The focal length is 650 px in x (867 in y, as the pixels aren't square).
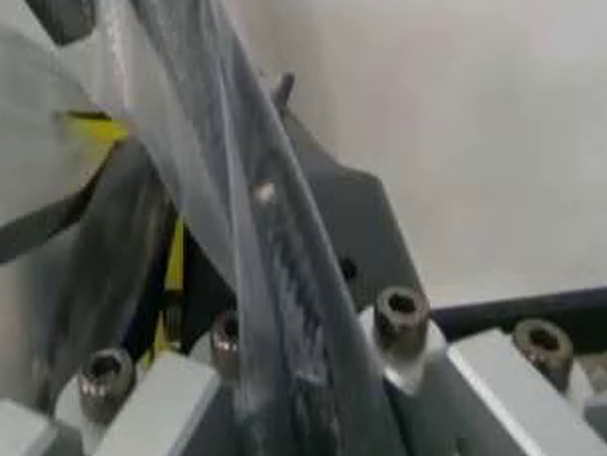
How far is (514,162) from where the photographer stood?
46.3cm

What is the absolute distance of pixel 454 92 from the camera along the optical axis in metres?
0.438

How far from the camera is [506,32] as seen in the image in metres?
0.411

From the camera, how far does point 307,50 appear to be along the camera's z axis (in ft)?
1.431

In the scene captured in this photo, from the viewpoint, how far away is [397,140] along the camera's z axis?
46.6cm

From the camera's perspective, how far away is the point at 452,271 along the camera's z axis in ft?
1.732

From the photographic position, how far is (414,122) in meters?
0.456
